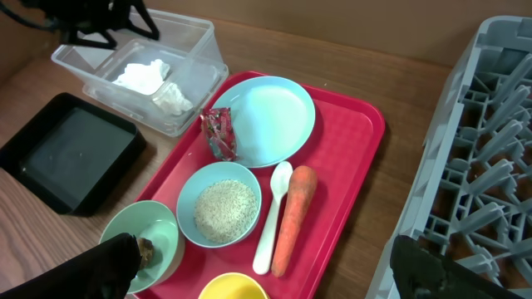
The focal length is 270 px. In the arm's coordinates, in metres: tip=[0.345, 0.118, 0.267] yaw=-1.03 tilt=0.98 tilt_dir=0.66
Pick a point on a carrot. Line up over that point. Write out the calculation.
Carrot: at (303, 178)
Going straight down, the gripper lands at: (302, 291)
Offset right in the picture ≈ 0.012 m
Offset up in the picture ≈ 0.132 m
Picture right, in the arm's axes = (cos(yaw), sin(yaw)) = (cos(-1.03), sin(-1.03)) = (0.515, -0.857)
Picture up, in the arm's axes = (-sin(yaw), cos(yaw)) = (0.857, 0.515)
Move = offset right × picture right + offset up × picture up = 0.012 × (0.515, -0.857) + 0.132 × (0.857, 0.515) = (0.119, 0.058) m
New position = tip + move = (0.345, 0.118) + (0.119, 0.058) = (0.464, 0.176) m
Distance to move = √(0.119² + 0.058²) = 0.132 m
Already lined up (within 0.02 m)? 0.132 ≥ 0.02, so no
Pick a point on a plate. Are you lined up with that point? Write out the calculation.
Plate: at (270, 103)
Going straight down, the gripper lands at: (302, 291)
Offset right in the picture ≈ -0.037 m
Offset up in the picture ≈ 0.298 m
Picture right, in the arm's axes = (cos(yaw), sin(yaw)) = (cos(-1.03), sin(-1.03)) = (0.515, -0.857)
Picture up, in the arm's axes = (-sin(yaw), cos(yaw)) = (0.857, 0.515)
Move = offset right × picture right + offset up × picture up = -0.037 × (0.515, -0.857) + 0.298 × (0.857, 0.515) = (0.236, 0.185) m
New position = tip + move = (0.345, 0.118) + (0.236, 0.185) = (0.581, 0.303) m
Distance to move = √(0.236² + 0.185²) = 0.300 m
Lined up (within 0.02 m)? 0.300 ≥ 0.02, so no
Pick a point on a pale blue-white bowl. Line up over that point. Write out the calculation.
Pale blue-white bowl: at (219, 171)
Going straight down, the gripper lands at: (302, 291)
Offset right in the picture ≈ -0.111 m
Offset up in the picture ≈ 0.157 m
Picture right, in the arm's axes = (cos(yaw), sin(yaw)) = (cos(-1.03), sin(-1.03)) = (0.515, -0.857)
Picture up, in the arm's axes = (-sin(yaw), cos(yaw)) = (0.857, 0.515)
Move = offset right × picture right + offset up × picture up = -0.111 × (0.515, -0.857) + 0.157 × (0.857, 0.515) = (0.077, 0.176) m
New position = tip + move = (0.345, 0.118) + (0.077, 0.176) = (0.422, 0.294) m
Distance to move = √(0.077² + 0.176²) = 0.192 m
Already lined up (within 0.02 m)? 0.192 ≥ 0.02, so no
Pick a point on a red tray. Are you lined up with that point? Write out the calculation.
Red tray: at (338, 149)
Going straight down, the gripper lands at: (302, 291)
Offset right in the picture ≈ 0.067 m
Offset up in the picture ≈ 0.192 m
Picture right, in the arm's axes = (cos(yaw), sin(yaw)) = (cos(-1.03), sin(-1.03)) = (0.515, -0.857)
Picture up, in the arm's axes = (-sin(yaw), cos(yaw)) = (0.857, 0.515)
Move = offset right × picture right + offset up × picture up = 0.067 × (0.515, -0.857) + 0.192 × (0.857, 0.515) = (0.199, 0.041) m
New position = tip + move = (0.345, 0.118) + (0.199, 0.041) = (0.544, 0.159) m
Distance to move = √(0.199² + 0.041²) = 0.203 m
Lined up (within 0.02 m)? 0.203 ≥ 0.02, so no
